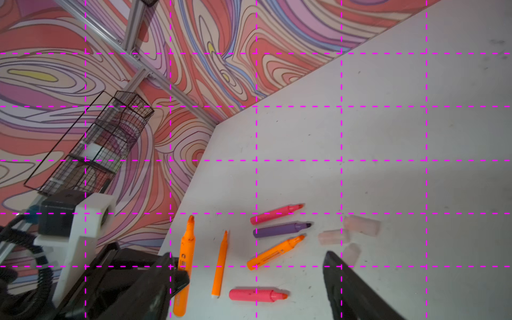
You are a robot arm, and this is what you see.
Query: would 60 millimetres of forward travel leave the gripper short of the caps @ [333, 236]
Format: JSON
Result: {"answer": true}
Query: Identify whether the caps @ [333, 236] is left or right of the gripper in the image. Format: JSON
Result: {"answer": "right"}
